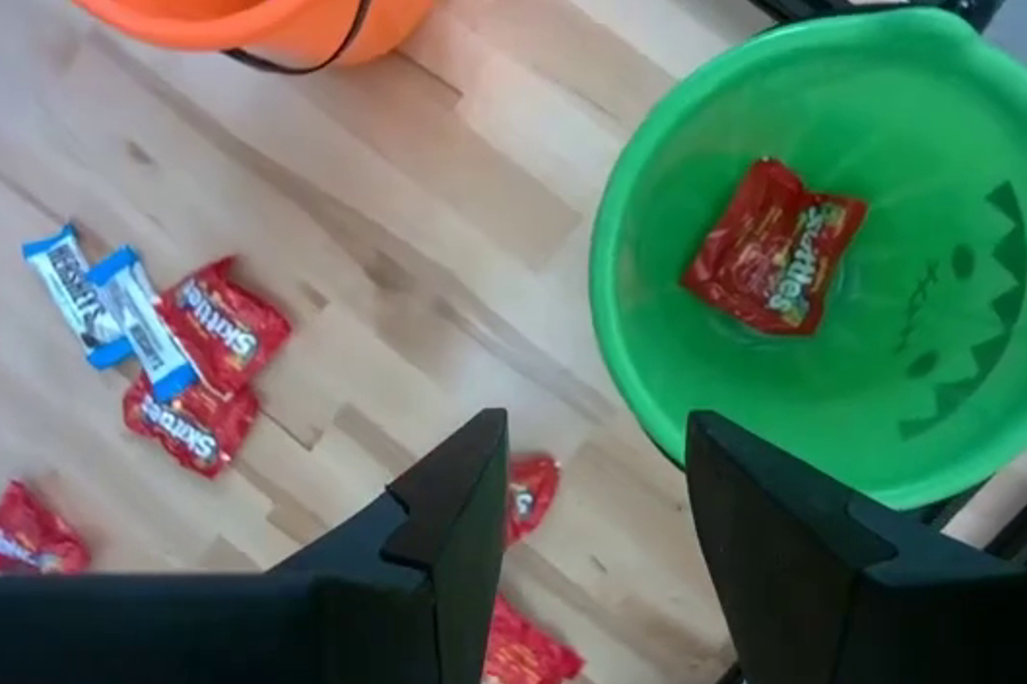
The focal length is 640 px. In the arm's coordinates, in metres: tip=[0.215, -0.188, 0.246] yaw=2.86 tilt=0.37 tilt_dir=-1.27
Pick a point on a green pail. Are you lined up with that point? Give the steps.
Green pail: pixel (859, 245)
Where the gripper would land: (655, 365)
Error right in the picture ≈ 0.098 m
Error up in the picture ≈ 0.052 m
Picture right, in the arm's axes = (cos(yaw), sin(yaw)) = (cos(2.86), sin(2.86)) = (-0.961, 0.278)
Picture up, in the arm's axes = (-sin(yaw), cos(yaw)) = (-0.278, -0.961)
Move = error right × picture right + error up × picture up = 0.098 × (-0.961, 0.278) + 0.052 × (-0.278, -0.961) = (-0.109, -0.023) m
New position = tip + move = (0.215, -0.188) + (-0.109, -0.023) = (0.106, -0.211) m
Length of the move = √((-0.109)² + (-0.023)²) = 0.111 m
Lined up (within 0.02 m)? 0.111 ≥ 0.02, so no
